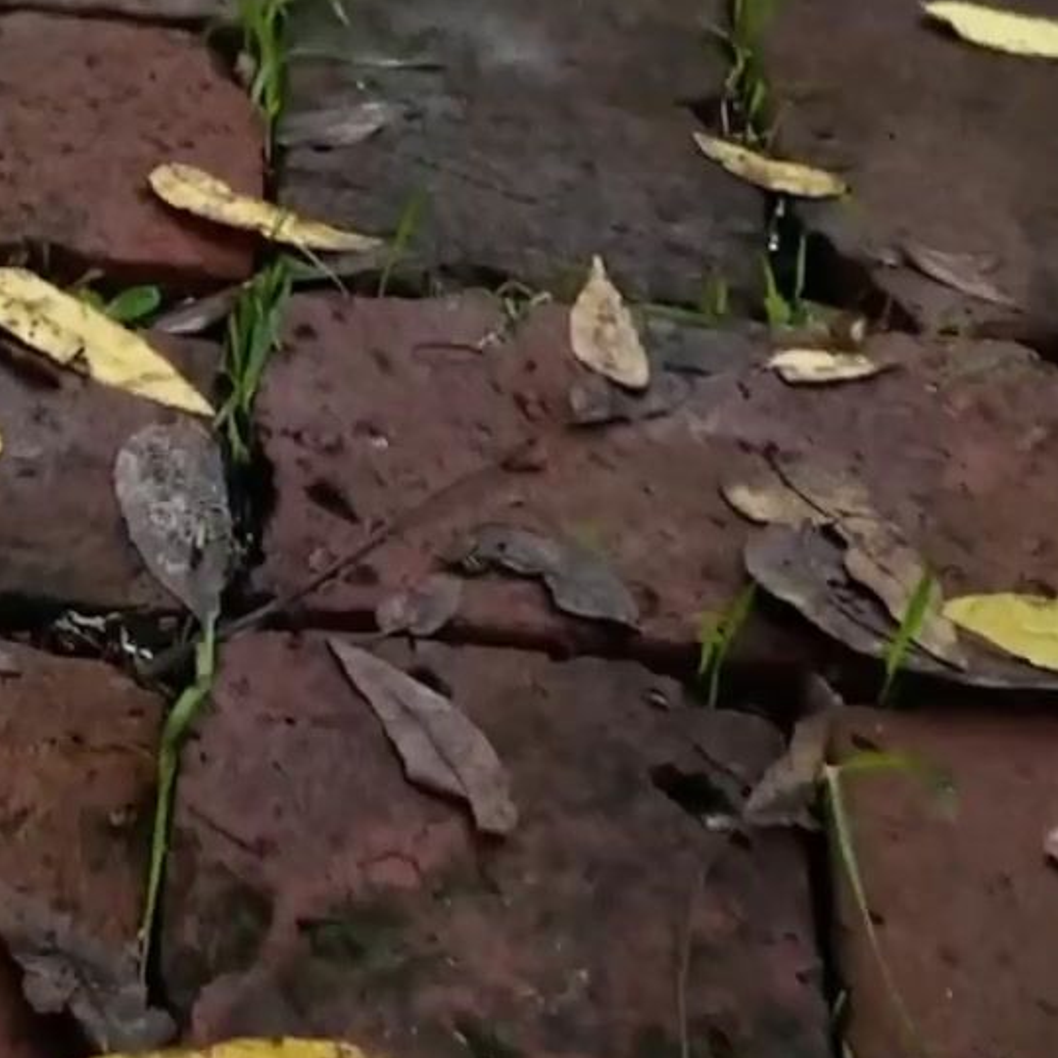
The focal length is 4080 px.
the dark decaying leaf at (x=177, y=512) - width: 0.7 in
the brown leaf on dark brick at (x=433, y=737) aperture needed: 0.6 in
